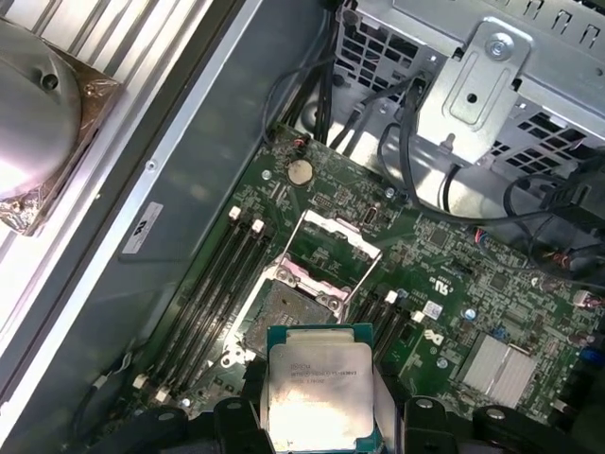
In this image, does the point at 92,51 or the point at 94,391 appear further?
the point at 92,51

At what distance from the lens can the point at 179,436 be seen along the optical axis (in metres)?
0.10

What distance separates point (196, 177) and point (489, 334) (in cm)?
24.8

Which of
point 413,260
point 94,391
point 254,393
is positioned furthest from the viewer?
point 413,260

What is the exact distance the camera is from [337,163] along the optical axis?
0.31m

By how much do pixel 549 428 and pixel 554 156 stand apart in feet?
0.76

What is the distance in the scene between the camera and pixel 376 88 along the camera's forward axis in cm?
30.9

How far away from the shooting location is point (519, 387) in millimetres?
279

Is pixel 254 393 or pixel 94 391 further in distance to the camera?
pixel 94 391

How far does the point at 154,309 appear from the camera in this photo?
293 mm

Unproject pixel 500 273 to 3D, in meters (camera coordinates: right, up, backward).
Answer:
(0.159, -0.034, -0.296)

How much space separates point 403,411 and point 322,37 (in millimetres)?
290

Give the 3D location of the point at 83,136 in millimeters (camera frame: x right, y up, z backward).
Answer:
(-190, 83, -327)

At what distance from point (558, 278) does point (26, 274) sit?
0.45 meters

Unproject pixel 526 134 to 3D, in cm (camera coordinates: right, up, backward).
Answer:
(15.8, 6.7, -26.0)

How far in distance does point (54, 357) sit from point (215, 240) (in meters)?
0.16

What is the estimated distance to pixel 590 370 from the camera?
28.9 cm

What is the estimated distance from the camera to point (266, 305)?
0.29 m

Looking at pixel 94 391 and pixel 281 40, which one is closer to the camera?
pixel 281 40

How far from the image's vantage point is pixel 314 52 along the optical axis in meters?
0.31

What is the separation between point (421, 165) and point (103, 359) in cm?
28.1

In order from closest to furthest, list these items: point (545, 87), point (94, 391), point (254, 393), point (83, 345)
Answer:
point (254, 393) < point (83, 345) < point (545, 87) < point (94, 391)

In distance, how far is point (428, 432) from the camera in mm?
95
